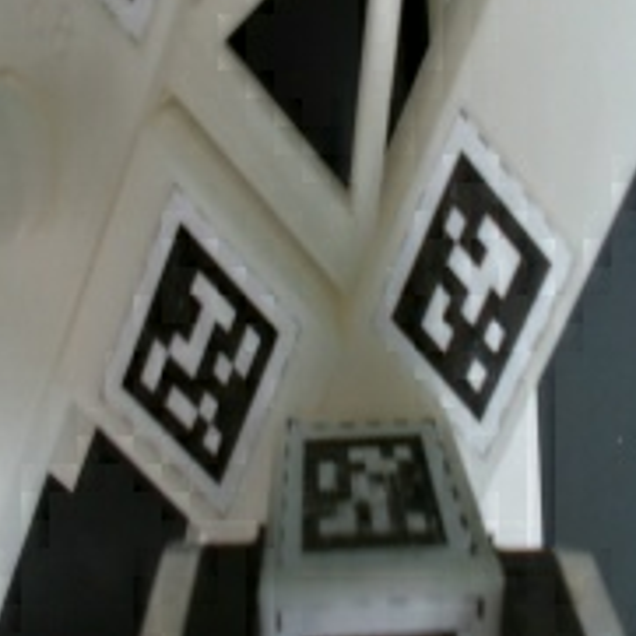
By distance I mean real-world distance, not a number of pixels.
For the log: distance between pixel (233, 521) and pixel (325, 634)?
3.7 centimeters
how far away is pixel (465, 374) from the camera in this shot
9.5 centimeters
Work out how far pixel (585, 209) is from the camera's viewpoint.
9.0 centimeters
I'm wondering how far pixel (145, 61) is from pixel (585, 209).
7.2 centimeters
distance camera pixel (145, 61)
8.9 centimeters
